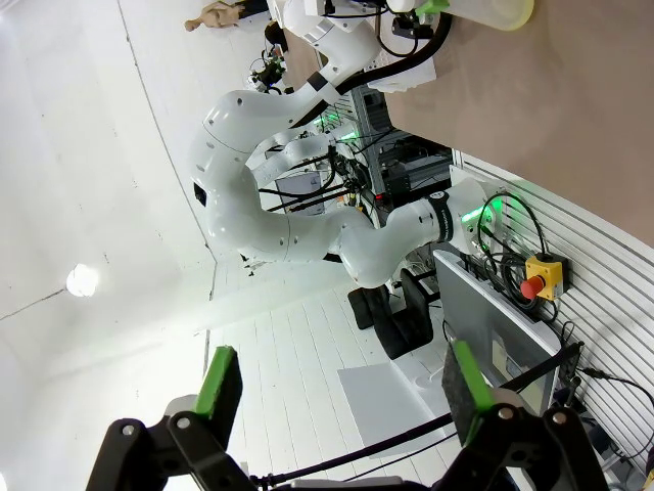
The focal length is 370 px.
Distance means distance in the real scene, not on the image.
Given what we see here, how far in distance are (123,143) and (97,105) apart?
25.38 inches

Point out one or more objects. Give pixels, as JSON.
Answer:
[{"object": "flask", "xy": [491, 13]}]

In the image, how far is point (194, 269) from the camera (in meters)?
4.894

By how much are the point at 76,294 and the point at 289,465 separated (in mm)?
4315

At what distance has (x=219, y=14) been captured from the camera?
403.6 cm

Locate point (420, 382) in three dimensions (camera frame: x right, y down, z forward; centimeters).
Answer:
(49.7, 71.3, 188.0)

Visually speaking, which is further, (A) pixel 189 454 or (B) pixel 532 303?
(B) pixel 532 303

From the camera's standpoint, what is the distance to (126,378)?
320.4 cm

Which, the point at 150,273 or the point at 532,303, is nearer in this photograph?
the point at 532,303

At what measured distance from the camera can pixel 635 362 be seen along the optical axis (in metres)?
0.476

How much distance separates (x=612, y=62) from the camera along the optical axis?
25.9cm

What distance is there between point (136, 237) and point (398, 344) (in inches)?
151.41

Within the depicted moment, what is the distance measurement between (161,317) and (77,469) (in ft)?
6.931

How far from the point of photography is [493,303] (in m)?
0.886

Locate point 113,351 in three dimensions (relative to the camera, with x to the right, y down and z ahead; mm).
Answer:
(-2474, 1155, 3637)

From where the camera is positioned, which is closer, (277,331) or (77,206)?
(277,331)

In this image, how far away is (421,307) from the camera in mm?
2272

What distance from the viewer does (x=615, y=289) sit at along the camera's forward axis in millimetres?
508
